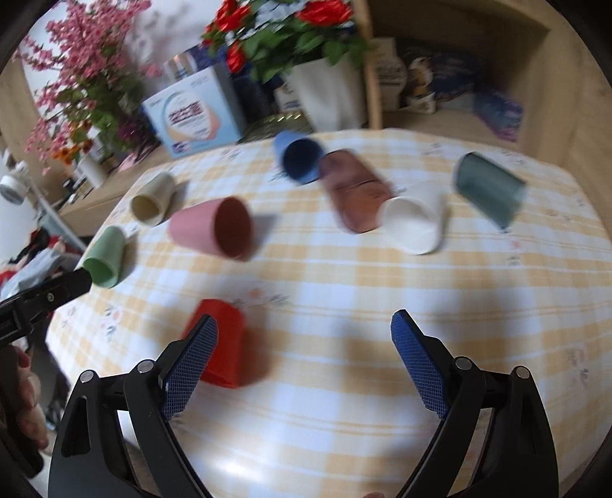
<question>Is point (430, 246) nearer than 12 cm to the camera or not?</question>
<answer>no</answer>
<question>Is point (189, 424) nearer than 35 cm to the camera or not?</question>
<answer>yes</answer>
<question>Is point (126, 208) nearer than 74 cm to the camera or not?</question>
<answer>yes</answer>
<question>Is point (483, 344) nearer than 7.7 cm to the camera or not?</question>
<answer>no</answer>
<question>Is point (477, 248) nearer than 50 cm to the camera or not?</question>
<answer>yes</answer>
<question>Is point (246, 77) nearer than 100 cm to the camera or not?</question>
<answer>yes</answer>
